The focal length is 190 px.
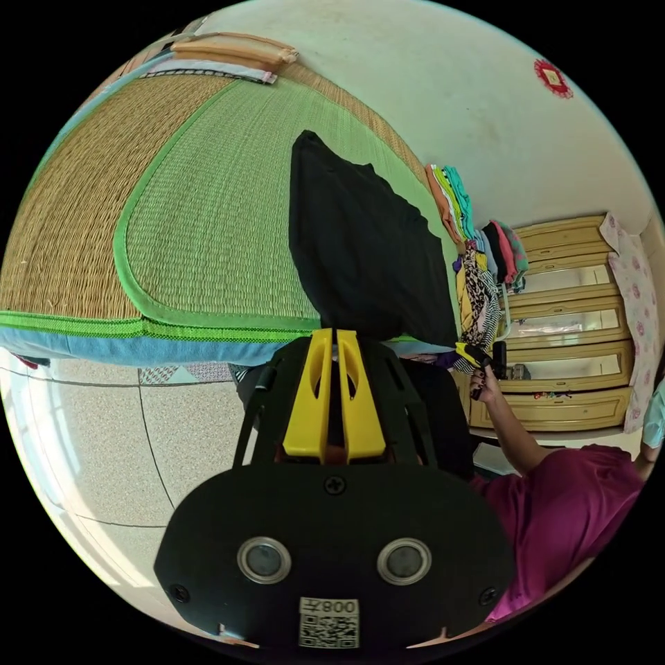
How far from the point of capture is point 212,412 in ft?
2.342

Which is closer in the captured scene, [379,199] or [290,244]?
[290,244]

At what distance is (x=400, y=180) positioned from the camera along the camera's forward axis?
0.596 meters

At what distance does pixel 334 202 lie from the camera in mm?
304

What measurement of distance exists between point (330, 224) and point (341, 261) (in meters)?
0.068

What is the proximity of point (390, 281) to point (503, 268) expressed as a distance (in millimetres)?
1554

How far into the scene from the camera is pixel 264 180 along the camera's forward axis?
0.808 feet

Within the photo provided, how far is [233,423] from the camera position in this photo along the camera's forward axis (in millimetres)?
770

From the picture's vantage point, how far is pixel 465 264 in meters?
0.928

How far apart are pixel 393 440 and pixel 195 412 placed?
904 millimetres

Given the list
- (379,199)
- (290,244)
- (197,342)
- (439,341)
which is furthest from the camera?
(439,341)

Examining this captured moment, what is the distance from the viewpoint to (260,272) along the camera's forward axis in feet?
0.779

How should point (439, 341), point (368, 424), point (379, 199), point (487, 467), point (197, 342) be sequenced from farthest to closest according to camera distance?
point (487, 467) → point (439, 341) → point (379, 199) → point (197, 342) → point (368, 424)

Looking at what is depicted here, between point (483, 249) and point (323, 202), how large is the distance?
1628mm

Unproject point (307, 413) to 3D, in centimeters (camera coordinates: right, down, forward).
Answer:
(-1.1, 3.0, 7.3)

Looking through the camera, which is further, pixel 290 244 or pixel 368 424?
pixel 290 244

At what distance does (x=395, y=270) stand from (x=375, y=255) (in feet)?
0.256

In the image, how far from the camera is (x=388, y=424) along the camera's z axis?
0.226 ft

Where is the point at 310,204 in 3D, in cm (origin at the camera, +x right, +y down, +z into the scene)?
(-4.0, -22.5, 28.2)

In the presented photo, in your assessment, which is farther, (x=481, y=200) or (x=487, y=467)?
(x=481, y=200)

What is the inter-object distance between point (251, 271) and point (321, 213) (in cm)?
16.1

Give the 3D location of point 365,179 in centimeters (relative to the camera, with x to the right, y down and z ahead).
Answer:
(7.2, -37.0, 36.3)

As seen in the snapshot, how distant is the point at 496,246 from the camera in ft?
3.824
